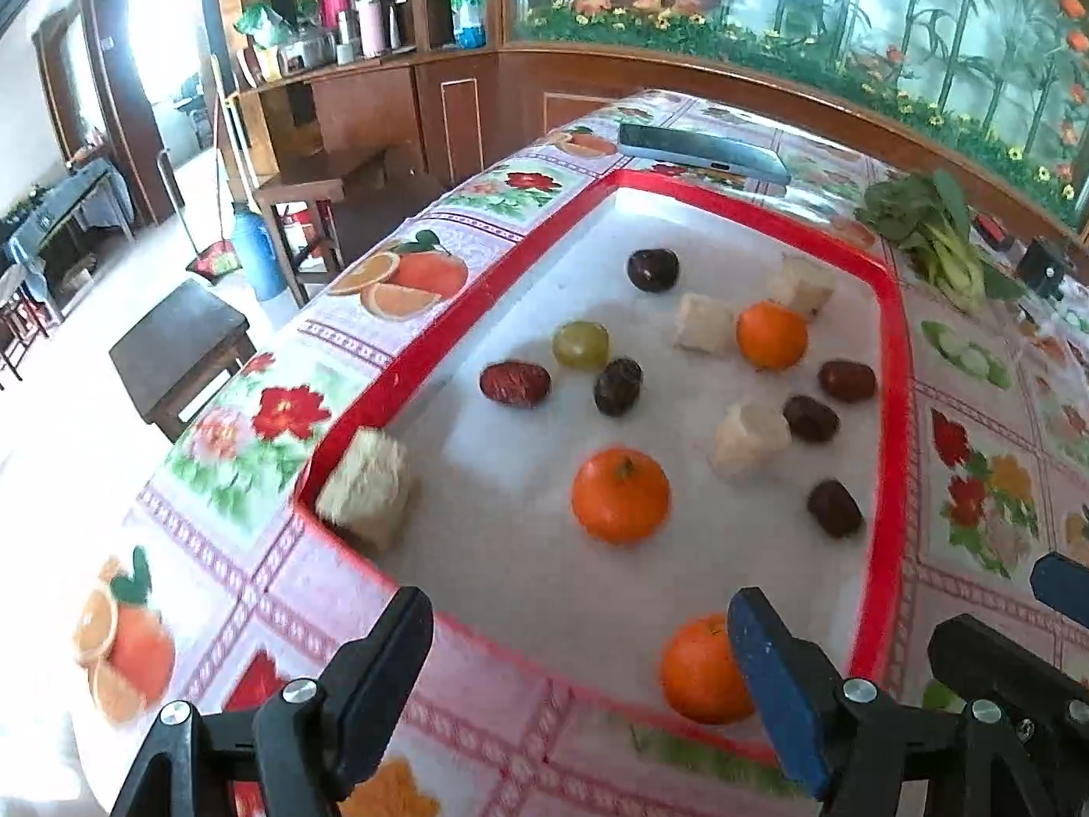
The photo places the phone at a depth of 37 cm.
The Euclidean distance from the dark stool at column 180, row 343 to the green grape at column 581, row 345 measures 85 cm.
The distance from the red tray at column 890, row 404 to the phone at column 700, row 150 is 32 cm.
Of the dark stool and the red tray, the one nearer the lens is the red tray.
